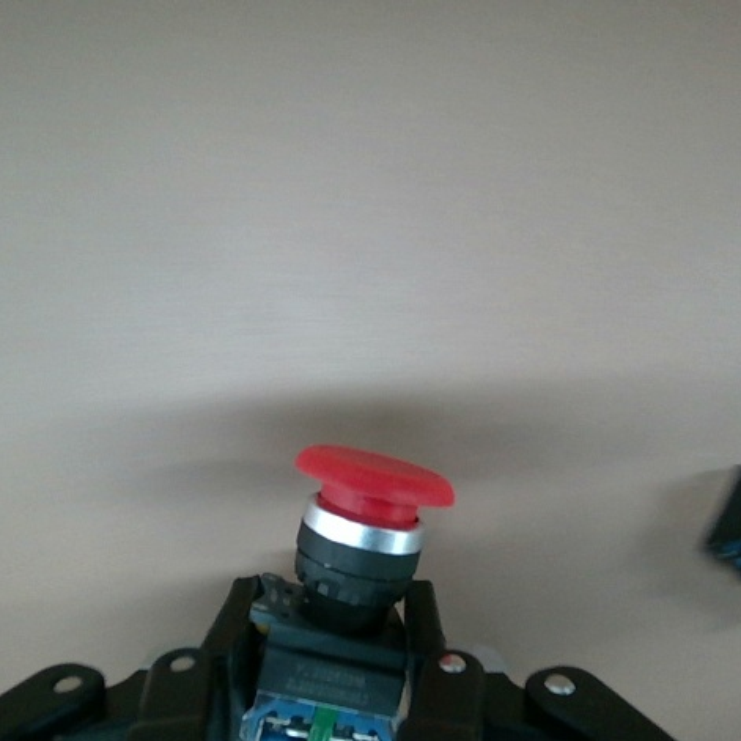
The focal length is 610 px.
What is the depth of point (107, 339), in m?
0.19
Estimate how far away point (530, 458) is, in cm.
19.7
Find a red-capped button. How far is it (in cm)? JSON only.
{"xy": [373, 488], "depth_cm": 14.1}
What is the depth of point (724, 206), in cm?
19.9
